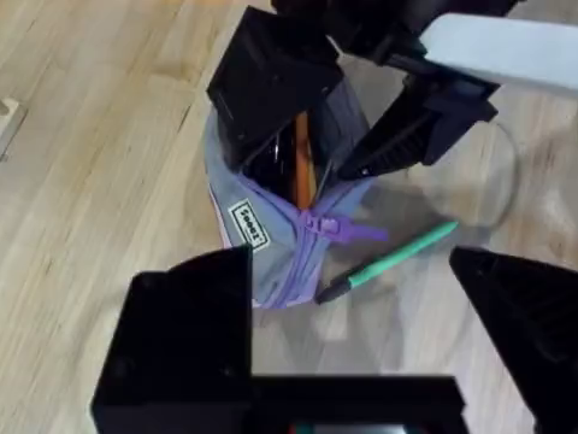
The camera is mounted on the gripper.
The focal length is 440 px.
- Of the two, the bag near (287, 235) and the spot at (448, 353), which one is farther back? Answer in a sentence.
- Of the pair the bag near (287, 235) and the spot at (448, 353), the one farther out is the spot at (448, 353).
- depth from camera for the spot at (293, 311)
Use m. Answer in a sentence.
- From where the picture was taken, the spot at (293, 311) is about 0.368 m away.
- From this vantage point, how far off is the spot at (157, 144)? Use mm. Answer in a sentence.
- Relative to the camera, the spot at (157, 144) sits at a depth of 388 mm.
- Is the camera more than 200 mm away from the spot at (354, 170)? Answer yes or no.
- Yes.
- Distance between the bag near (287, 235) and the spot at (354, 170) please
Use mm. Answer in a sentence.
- A string stretched from the bag near (287, 235) to the spot at (354, 170) would measure 68 mm.
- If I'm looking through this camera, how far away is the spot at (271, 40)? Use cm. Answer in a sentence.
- The distance between the lens and the spot at (271, 40) is 19.3 cm.
